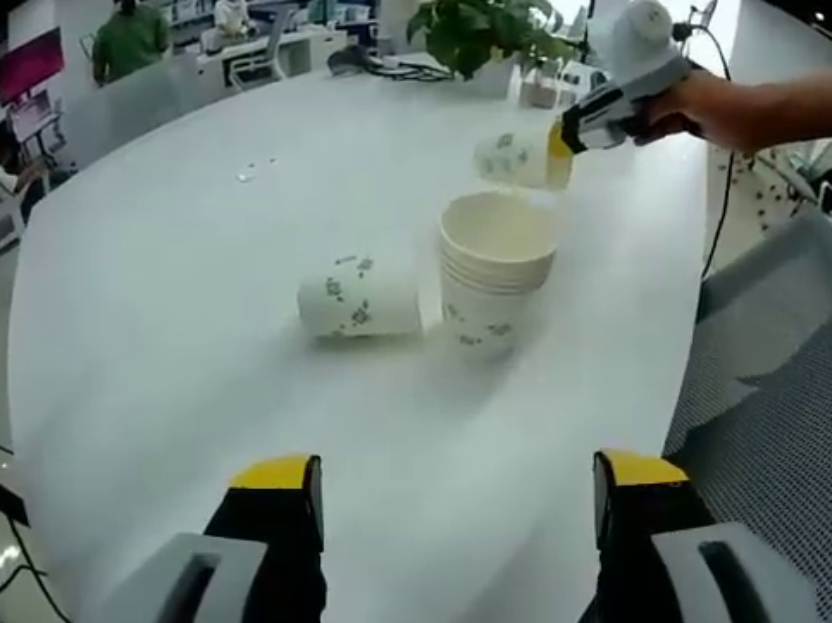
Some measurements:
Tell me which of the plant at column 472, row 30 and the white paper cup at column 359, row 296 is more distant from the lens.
the plant
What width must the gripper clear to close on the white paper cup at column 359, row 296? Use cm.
6cm
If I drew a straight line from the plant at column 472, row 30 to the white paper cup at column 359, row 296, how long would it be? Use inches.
28in
